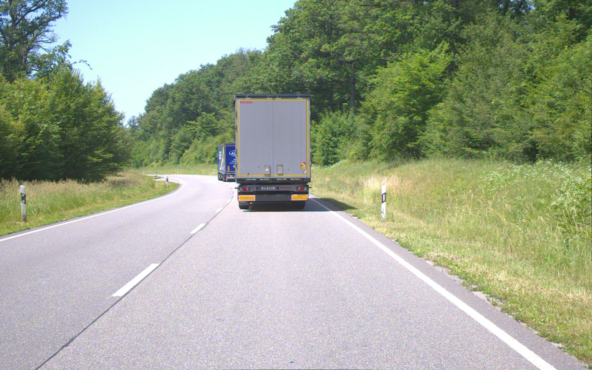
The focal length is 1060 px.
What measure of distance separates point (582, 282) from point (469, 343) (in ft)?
19.5

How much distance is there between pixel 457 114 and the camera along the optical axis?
179 ft

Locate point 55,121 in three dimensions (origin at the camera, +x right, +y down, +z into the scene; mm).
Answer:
(-13806, -3447, 61261)

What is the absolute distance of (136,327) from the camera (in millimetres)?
9970

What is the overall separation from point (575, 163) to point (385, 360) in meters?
26.5

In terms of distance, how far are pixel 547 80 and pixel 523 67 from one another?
1.34m

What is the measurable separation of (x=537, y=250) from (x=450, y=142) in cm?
3747

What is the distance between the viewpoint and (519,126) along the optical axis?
4346cm

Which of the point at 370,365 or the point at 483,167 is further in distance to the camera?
the point at 483,167

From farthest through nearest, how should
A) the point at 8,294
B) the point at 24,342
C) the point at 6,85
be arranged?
the point at 6,85
the point at 8,294
the point at 24,342

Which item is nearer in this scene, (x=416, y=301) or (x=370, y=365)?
(x=370, y=365)

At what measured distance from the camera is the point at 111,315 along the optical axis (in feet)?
35.6

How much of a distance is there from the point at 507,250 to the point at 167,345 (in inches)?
475

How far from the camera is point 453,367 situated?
814cm

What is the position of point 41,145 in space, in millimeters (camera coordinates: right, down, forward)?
(-13712, -1946, 57358)

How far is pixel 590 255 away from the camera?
50.8 ft

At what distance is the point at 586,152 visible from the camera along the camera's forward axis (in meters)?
32.1

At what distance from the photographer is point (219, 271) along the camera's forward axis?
15.2m

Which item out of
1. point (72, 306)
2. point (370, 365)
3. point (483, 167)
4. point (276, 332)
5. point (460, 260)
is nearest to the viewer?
point (370, 365)

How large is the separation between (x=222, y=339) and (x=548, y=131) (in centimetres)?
2695

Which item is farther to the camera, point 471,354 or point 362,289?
point 362,289

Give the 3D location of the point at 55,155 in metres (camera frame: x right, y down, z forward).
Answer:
(-13.34, -1.42, 59.16)

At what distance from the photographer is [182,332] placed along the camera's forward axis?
381 inches
